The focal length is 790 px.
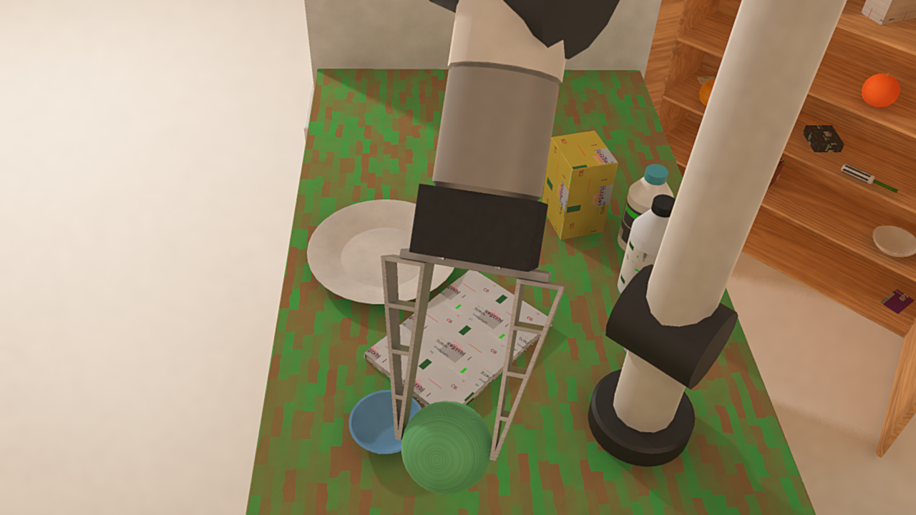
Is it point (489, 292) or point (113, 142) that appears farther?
point (113, 142)

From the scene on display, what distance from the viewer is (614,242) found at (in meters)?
1.15

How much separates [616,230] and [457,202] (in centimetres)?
75.6

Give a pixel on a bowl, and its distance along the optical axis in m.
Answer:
(377, 423), 0.912 m

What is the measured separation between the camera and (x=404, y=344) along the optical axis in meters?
0.99

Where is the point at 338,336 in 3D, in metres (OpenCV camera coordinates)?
(-0.153, 0.102, 1.009)

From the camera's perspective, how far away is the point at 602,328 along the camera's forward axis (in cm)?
103.3

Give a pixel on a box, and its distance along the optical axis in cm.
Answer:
(578,184), 108.4 cm

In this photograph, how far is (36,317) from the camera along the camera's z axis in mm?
2037

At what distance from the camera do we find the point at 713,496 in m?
0.86

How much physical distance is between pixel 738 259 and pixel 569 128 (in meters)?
1.14

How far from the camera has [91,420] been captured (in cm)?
182.1

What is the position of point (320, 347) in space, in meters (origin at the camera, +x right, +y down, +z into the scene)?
(-0.174, 0.114, 0.995)

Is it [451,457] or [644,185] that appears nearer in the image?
[451,457]

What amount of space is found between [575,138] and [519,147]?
689mm

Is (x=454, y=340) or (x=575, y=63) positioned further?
(x=575, y=63)

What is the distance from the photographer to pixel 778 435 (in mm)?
922

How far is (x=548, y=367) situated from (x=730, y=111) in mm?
457

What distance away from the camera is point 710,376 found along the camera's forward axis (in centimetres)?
98.2
